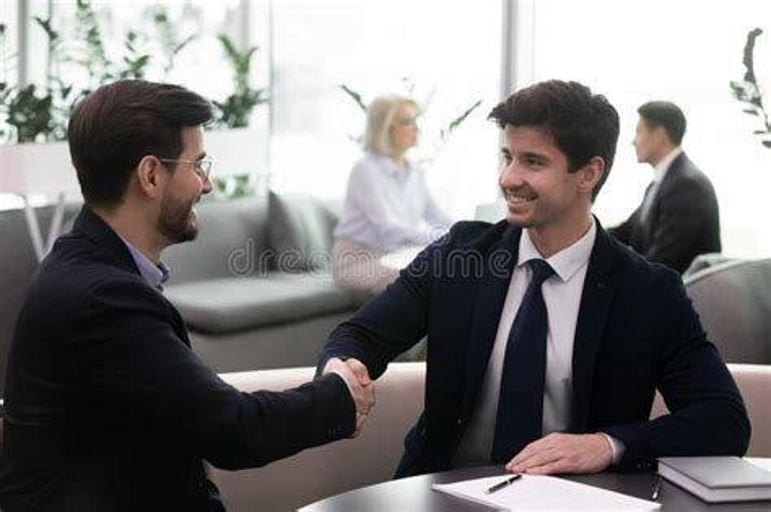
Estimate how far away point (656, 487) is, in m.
2.121
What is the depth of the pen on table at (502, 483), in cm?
208.6
